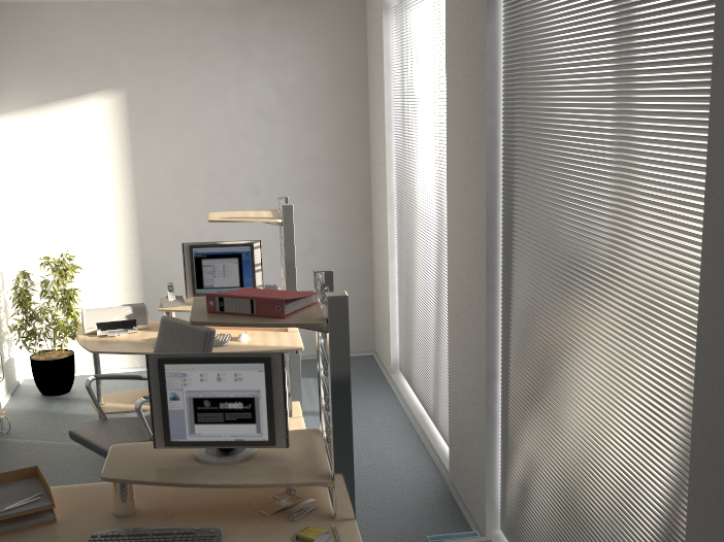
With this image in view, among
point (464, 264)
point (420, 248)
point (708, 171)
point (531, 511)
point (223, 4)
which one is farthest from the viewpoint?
point (223, 4)

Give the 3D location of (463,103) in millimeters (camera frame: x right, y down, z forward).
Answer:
(505, -830, 4570)

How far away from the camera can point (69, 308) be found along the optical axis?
7177 millimetres

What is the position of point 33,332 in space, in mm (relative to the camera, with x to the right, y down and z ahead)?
(-2513, 472, 7051)

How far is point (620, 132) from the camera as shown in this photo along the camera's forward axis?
9.51 feet

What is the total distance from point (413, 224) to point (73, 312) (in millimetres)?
2813

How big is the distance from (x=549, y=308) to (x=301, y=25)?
15.0ft

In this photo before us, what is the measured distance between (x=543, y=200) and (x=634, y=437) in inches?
44.7

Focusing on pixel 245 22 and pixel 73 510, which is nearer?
pixel 73 510

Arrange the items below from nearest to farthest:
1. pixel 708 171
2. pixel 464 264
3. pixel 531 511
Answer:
pixel 708 171 < pixel 531 511 < pixel 464 264

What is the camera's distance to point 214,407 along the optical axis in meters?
3.43

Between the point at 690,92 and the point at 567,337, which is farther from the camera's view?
the point at 567,337

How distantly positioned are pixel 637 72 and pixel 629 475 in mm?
1278

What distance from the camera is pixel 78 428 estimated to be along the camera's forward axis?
488 cm

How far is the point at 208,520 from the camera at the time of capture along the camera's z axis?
3.31 m

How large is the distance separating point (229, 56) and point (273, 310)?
4.69 metres

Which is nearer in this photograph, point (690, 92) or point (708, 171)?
point (708, 171)

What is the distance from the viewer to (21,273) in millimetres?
6872

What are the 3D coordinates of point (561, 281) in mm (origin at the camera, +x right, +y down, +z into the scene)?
(765, 42, 3491)

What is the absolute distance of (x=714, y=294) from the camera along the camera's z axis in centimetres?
223

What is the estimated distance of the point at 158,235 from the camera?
7627 mm

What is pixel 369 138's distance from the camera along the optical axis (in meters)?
7.73

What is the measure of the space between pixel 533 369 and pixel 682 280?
1408 mm
